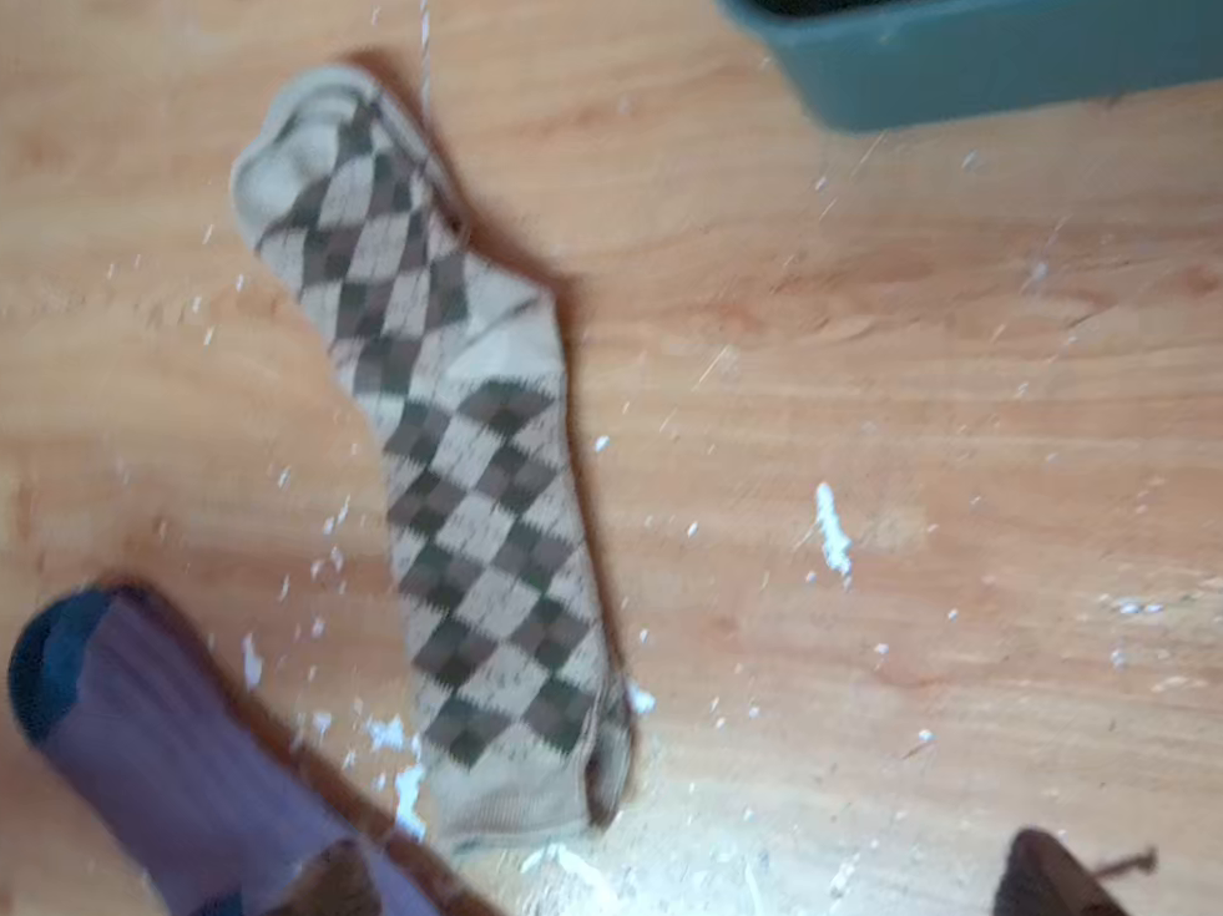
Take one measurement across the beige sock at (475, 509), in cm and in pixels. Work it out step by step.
Real size ≈ 30.3 cm
Edge pixels: (331, 66), (580, 827)
Size in pixels = √((580 - 331)² + (827 - 66)²) = 801 px
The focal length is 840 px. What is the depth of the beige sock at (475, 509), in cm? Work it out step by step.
Distance from the camera = focal length × real size / size in pixels = 840 × 30.3 / 801 = 31.8 cm
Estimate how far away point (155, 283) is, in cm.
41.1
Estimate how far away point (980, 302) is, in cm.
27.7
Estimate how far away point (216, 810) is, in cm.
34.2
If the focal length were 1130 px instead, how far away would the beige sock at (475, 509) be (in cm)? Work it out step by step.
Distance from the camera = focal length × real size / size in pixels = 1130 × 30.3 / 801 = 42.7 cm
